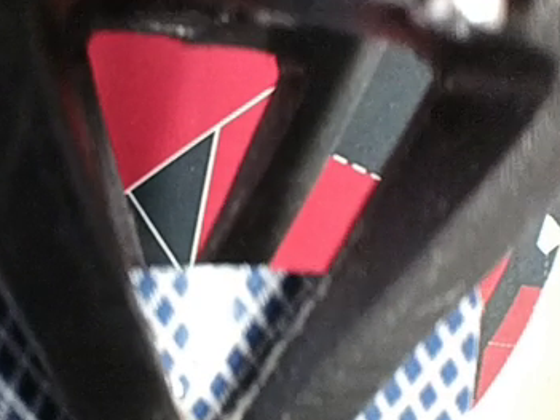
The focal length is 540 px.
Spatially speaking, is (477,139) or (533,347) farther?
(533,347)

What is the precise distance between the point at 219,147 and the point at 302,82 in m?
0.109

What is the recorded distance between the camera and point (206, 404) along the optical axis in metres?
0.060

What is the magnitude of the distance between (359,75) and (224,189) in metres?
0.107

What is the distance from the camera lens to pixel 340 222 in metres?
0.189

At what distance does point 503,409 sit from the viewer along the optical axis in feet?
0.576

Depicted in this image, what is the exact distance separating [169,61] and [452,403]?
17.8cm

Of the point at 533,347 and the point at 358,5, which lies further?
the point at 533,347

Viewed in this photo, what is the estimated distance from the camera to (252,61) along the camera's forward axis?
7.98 inches

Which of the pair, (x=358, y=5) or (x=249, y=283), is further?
(x=249, y=283)

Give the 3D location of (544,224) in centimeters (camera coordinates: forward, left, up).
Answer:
(18.8, -10.1, -0.5)

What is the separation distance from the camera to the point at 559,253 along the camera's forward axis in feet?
0.615

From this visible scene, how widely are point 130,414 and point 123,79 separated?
0.178 meters

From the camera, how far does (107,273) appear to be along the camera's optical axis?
0.039m

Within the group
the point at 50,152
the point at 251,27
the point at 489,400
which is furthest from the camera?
the point at 489,400

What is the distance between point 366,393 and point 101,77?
0.607 feet

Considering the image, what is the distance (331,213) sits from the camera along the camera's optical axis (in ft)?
0.622

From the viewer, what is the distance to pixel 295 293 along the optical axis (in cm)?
6.1

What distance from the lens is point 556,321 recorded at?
18.2 centimetres

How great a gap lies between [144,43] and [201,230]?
8.1cm

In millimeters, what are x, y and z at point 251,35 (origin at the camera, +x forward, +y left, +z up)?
(84, 4, 28)

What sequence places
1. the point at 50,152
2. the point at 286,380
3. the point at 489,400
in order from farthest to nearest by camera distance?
the point at 489,400
the point at 286,380
the point at 50,152

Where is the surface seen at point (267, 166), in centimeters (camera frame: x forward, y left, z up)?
(9.0, 0.2, 0.7)
